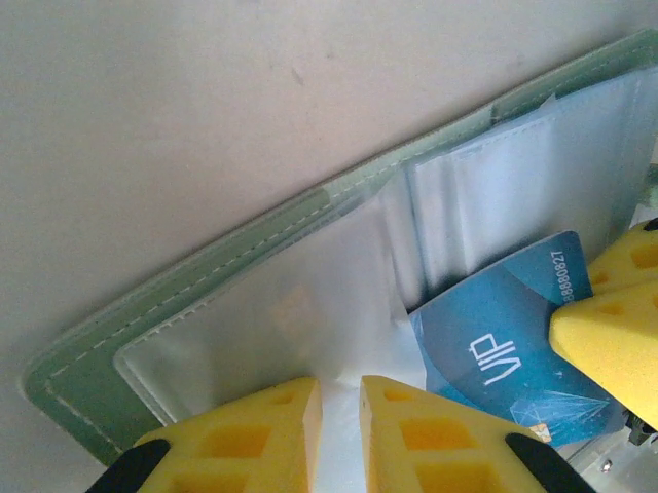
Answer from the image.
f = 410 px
As the image shows it, is the card holder at x=206, y=298 left or right of the teal card at x=504, y=359? -> left
Tell me whether the teal card at x=504, y=359 has to head closer to the camera or farther from the camera to reach the card holder at x=206, y=298. -> closer
To decrease the distance from the card holder at x=206, y=298, which vertical direction in the image should the gripper take? -> up
